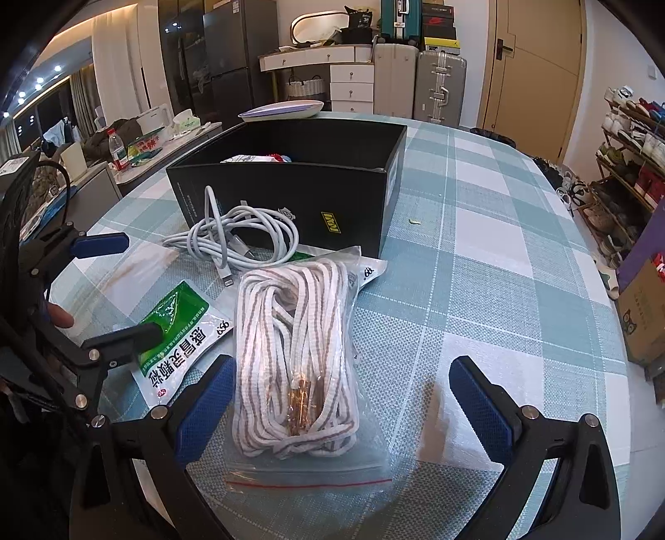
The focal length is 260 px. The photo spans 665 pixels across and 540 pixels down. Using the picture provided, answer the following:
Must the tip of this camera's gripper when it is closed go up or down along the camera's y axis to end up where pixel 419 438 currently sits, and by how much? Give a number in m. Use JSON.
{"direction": "down", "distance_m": 0.038}

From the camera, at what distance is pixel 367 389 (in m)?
0.125

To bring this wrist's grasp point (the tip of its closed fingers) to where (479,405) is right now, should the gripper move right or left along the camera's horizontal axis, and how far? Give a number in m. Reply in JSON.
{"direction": "right", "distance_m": 0.049}

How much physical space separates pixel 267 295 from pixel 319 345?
37 millimetres

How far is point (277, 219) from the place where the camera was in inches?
6.11

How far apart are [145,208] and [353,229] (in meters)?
0.312

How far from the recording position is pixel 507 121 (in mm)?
1572

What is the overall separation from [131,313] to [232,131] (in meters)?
0.201

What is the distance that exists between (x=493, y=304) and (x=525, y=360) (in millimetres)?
47

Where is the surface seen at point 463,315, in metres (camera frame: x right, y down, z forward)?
(0.077, 0.018, 0.153)

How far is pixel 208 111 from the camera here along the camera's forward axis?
6.381ft

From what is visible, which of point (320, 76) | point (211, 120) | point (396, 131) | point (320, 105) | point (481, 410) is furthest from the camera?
point (211, 120)

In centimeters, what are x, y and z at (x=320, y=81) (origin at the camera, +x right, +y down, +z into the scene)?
(-20.7, -171.1, 159.1)

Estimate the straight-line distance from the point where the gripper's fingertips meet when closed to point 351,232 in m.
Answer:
0.077

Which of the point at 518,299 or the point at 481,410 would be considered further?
the point at 518,299

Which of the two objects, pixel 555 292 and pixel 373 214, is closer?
pixel 373 214

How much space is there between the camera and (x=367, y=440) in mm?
107

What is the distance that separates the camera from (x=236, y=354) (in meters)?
0.109

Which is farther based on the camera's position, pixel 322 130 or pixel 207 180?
pixel 322 130

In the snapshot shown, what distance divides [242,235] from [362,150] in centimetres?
13.9

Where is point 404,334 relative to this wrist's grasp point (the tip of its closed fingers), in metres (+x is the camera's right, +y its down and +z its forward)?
(0.034, -0.009, 0.017)

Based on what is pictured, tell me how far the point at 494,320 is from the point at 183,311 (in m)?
0.204

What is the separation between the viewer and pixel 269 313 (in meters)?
0.118

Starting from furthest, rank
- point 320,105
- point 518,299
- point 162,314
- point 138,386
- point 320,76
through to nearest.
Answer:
point 320,76 > point 320,105 > point 518,299 > point 162,314 > point 138,386

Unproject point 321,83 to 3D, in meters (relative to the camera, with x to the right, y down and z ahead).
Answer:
(-0.201, -1.698, 1.606)

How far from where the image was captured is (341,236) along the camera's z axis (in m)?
0.161

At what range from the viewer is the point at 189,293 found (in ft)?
0.488
